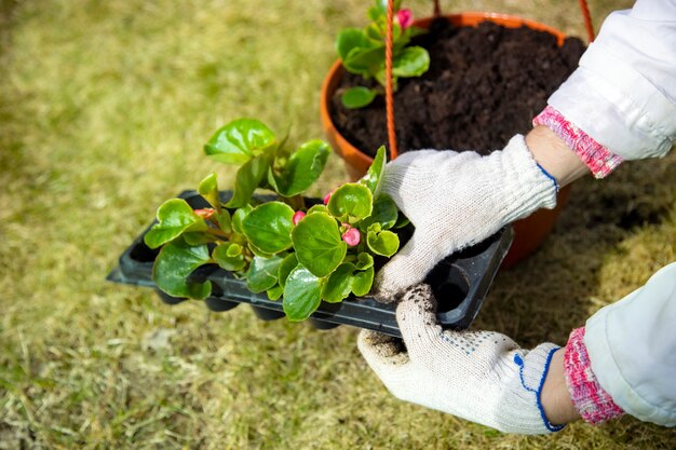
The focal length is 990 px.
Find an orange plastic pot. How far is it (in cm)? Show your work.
Pixel: (363, 161)
Edge pixels: (335, 62), (555, 219)
Size in pixels = √((555 − 335)² + (219 − 62)²) = 270 px
Real size ≈ 26.7 cm
Depth = focal length × real size / size in pixels = 990 × 26.7 / 270 = 97.9 cm
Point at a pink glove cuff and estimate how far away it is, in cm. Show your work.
Pixel: (586, 383)
Edge pixels: (570, 332), (600, 422)
Size in pixels = √((600 − 570)² + (422 − 332)²) = 95 px
Real size ≈ 6.7 cm
Depth = focal length × real size / size in pixels = 990 × 6.7 / 95 = 69.8 cm
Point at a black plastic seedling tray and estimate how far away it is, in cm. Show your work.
Pixel: (364, 311)
Edge pixels: (108, 278), (487, 291)
Size in pixels = √((487 − 108)² + (291 − 278)²) = 379 px
Real size ≈ 31.1 cm
Depth = focal length × real size / size in pixels = 990 × 31.1 / 379 = 81.2 cm
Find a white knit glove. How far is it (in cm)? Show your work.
Pixel: (461, 369)
Edge pixels: (364, 330), (560, 427)
Size in pixels = √((560 − 364)² + (427 − 330)²) = 219 px
Real size ≈ 16.6 cm
Depth = focal length × real size / size in pixels = 990 × 16.6 / 219 = 75.0 cm
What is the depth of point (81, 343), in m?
1.03
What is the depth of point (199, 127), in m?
1.29
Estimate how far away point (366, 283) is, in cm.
76.6
